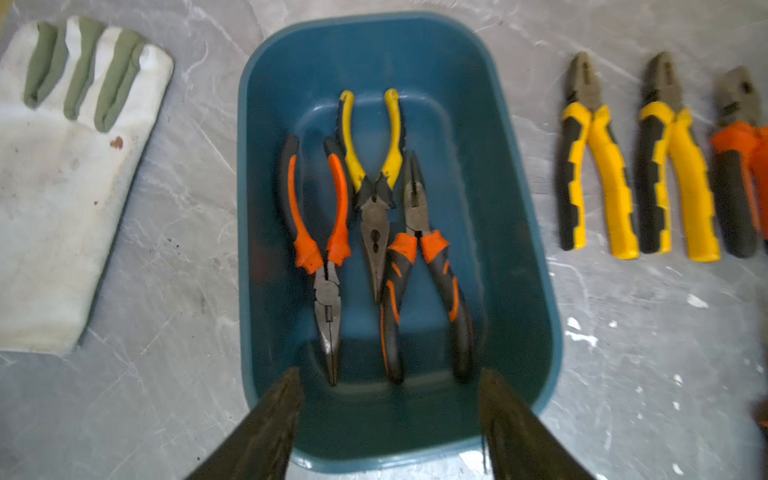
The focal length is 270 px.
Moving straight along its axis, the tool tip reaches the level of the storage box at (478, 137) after 5 inches.
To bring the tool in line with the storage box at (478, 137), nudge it right.
